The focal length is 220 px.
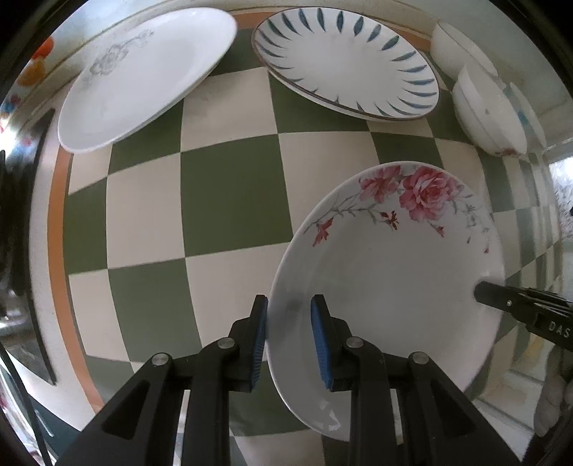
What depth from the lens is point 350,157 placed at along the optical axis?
0.615 feet

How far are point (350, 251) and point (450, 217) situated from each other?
89 mm

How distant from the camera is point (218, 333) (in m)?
0.171

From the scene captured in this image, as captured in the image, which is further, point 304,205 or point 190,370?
point 304,205

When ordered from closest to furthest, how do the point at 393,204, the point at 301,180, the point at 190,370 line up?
the point at 190,370 < the point at 393,204 < the point at 301,180

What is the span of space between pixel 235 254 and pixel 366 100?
0.203m

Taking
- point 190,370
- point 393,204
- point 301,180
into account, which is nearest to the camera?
point 190,370

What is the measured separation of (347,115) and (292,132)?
0.061 metres

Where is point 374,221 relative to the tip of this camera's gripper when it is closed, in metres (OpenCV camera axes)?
(0.056, -0.049, 0.007)

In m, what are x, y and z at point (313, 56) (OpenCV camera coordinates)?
(0.028, -0.217, 0.188)

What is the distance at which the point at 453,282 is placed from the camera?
0.491 feet

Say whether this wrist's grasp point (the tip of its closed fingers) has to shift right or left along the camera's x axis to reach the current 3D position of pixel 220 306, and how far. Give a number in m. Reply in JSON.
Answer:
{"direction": "left", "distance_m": 0.058}

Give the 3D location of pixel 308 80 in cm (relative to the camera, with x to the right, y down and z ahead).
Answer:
(2.0, -16.8, 18.3)

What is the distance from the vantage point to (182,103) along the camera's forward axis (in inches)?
7.19

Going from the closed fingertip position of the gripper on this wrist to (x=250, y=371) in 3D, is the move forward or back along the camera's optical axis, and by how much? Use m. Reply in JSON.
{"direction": "back", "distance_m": 0.066}

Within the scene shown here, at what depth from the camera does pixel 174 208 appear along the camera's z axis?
0.176 meters

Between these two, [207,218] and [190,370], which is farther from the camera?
[207,218]

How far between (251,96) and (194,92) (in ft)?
0.219

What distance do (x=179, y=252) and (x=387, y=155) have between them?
213mm

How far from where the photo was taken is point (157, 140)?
17.8 centimetres

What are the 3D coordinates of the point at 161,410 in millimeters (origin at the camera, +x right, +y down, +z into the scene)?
(-38, 50, 43)

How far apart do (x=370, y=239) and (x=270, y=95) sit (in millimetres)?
170

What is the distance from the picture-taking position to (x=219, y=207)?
0.585 feet

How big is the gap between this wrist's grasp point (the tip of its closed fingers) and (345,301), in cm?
3.9

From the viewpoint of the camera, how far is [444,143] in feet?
0.650

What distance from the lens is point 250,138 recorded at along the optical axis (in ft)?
0.601
